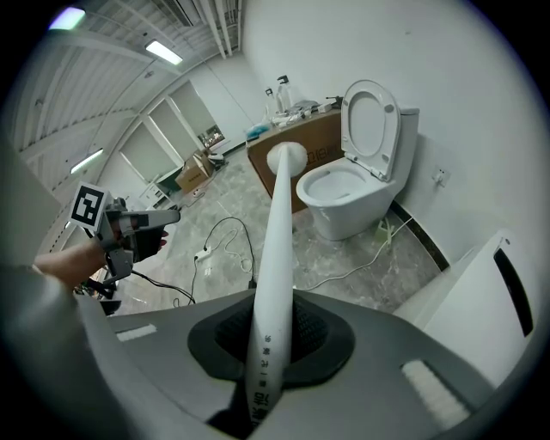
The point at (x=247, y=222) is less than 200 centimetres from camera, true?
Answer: yes
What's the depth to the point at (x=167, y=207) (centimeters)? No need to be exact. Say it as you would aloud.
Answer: two hundred ninety-six centimetres
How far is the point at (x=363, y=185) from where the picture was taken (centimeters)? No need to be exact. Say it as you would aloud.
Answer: sixty-two centimetres
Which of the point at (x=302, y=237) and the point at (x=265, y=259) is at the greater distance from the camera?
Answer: the point at (x=302, y=237)
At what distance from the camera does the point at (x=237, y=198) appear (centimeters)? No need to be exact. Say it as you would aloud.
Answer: one hundred sixty-seven centimetres
